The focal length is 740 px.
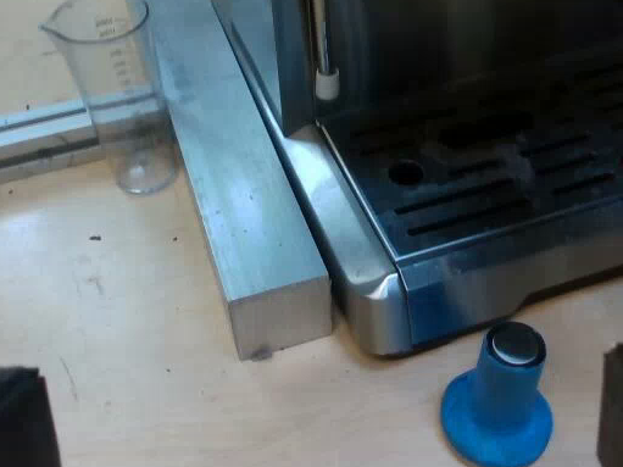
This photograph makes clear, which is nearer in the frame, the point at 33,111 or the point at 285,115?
the point at 285,115

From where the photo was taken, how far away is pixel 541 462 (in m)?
0.340

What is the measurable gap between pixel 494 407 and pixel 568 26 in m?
0.241

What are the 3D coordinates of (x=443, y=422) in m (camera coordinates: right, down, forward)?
(0.061, 0.088, 0.345)

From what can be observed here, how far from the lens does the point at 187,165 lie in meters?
0.410

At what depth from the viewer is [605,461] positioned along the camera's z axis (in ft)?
0.393

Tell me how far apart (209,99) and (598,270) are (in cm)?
24.1

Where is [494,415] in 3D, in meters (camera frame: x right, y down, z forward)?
(0.079, 0.079, 0.321)

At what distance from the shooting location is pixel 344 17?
15.05 inches

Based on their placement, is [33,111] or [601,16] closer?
[601,16]

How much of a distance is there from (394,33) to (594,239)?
14.9 cm

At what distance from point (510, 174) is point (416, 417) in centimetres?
13.4

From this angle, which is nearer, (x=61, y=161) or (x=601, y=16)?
(x=601, y=16)

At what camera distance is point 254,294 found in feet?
1.142

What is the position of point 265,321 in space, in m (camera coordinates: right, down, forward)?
(-0.023, 0.043, 0.364)

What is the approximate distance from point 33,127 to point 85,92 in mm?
79

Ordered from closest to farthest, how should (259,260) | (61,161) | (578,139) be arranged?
(259,260)
(578,139)
(61,161)

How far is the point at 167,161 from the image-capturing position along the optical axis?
0.463 meters

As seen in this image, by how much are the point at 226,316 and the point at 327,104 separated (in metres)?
0.131

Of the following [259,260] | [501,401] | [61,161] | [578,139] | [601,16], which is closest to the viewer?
[501,401]

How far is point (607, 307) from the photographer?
39.6 centimetres

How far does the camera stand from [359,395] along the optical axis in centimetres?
36.6

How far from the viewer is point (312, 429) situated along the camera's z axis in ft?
1.164
